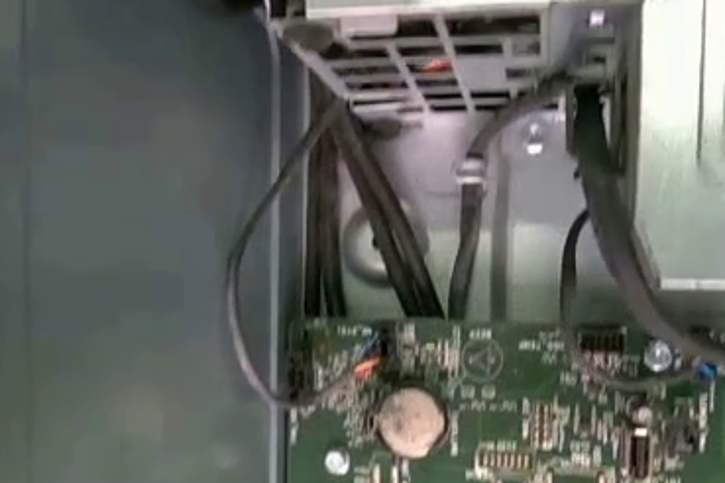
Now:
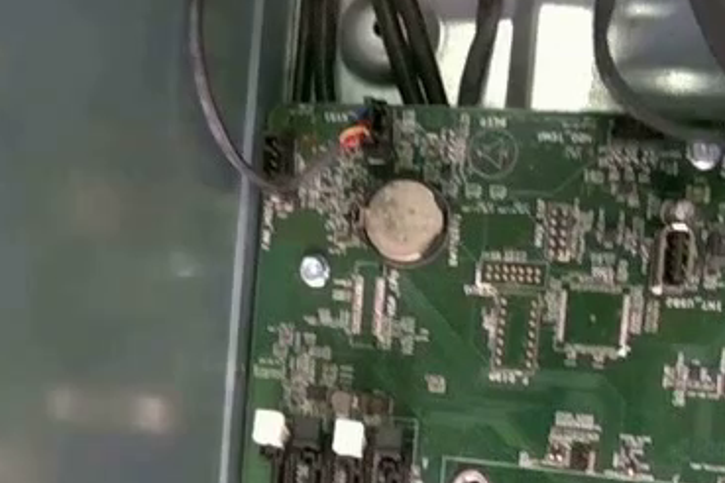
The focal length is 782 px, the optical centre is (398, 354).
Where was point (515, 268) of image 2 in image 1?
[507, 455]
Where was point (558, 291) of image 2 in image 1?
[545, 474]
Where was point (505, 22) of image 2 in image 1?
[485, 233]
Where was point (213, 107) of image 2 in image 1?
[248, 361]
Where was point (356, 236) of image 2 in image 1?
[371, 433]
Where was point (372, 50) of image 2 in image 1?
[371, 257]
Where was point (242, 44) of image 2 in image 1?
[264, 283]
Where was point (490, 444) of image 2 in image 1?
out of view
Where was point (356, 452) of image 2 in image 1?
out of view
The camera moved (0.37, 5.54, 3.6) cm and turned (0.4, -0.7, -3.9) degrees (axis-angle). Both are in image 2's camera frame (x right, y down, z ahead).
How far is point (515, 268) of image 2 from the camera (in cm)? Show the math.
Same point in image 1: (507, 455)
Lens distortion: small
Corrected for the turn = (507, 455) rotated by (-0.4, 0.7, 3.9) degrees = (510, 468)
Shift in y = 468 - 268 = 200 px
Pixels from centre = 468 - 354 = 114 px
Depth = (focal length · move down - pixels from centre · move ahead) / shift = (782 · 5.54 - 114 · 3.6) / 200 = (4332.28 - 410.4) / 200 = 3921.88 / 200 = 19.6 cm
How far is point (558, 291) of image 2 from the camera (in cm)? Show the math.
Same point in image 1: (545, 474)
Lens distortion: small
Corrected for the turn = (545, 474) rotated by (-0.4, 0.7, 3.9) degrees = (546, 490)
Shift in y = 490 - 291 = 199 px
Pixels from centre = 490 - 354 = 136 px
Depth = (focal length · move down - pixels from centre · move ahead) / shift = (782 · 5.54 - 136 · 3.6) / 199 = (4332.28 - 489.6) / 199 = 3842.68 / 199 = 19.3 cm
